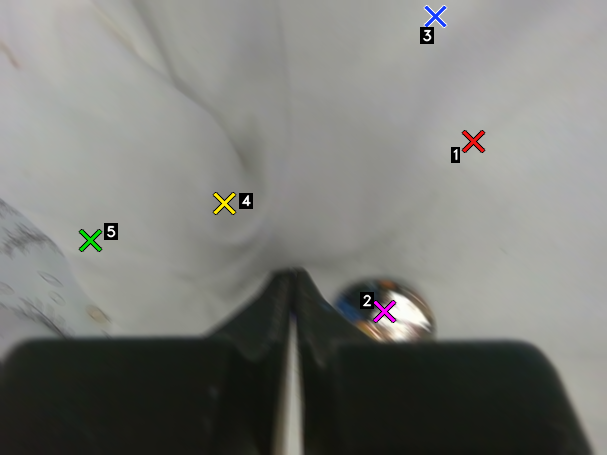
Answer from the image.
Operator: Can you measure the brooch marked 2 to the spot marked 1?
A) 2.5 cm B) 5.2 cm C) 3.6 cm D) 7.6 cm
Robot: D)
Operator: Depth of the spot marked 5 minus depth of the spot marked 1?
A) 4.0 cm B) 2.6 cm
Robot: A)
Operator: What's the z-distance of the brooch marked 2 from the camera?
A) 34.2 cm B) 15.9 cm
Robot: B)
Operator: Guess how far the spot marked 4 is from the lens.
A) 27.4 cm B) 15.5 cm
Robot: B)
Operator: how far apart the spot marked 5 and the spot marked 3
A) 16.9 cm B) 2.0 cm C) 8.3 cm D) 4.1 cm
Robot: A)
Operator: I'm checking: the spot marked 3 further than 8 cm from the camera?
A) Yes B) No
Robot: A)
